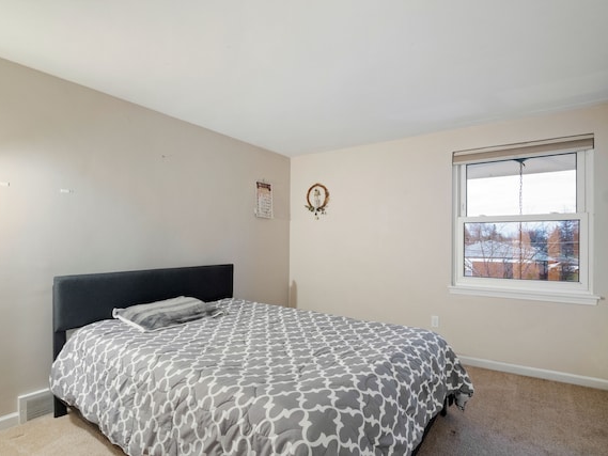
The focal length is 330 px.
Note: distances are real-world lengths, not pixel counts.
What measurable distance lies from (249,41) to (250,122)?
1.31m

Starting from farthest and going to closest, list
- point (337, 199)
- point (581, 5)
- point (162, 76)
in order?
point (337, 199), point (162, 76), point (581, 5)

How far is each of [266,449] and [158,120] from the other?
2705 millimetres

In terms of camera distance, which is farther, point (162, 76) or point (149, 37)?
point (162, 76)

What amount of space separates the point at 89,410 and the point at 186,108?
89.7 inches

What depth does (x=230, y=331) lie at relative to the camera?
223 cm

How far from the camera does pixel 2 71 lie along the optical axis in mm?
2083

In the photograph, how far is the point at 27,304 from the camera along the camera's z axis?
2.18m

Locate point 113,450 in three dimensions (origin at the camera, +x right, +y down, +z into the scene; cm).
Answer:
(-108, 126, 188)

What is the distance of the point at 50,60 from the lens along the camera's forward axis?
2.09 meters

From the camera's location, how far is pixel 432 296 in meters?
3.41

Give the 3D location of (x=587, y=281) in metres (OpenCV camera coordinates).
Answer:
(2.37, 0.45, 2.82)

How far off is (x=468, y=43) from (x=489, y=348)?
8.61ft

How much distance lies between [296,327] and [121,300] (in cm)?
134

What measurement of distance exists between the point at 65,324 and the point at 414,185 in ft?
10.6

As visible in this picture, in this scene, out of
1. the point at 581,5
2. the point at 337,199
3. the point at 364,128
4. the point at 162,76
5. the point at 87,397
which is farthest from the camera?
the point at 337,199

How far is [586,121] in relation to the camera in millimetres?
2767

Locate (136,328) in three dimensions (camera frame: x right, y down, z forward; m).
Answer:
(-1.12, 0.67, 2.21)

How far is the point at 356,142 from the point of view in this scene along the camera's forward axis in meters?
3.76

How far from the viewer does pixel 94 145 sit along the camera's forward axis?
2502mm

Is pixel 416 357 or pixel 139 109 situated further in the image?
pixel 139 109

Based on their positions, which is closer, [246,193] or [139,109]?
[139,109]

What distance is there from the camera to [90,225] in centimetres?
247
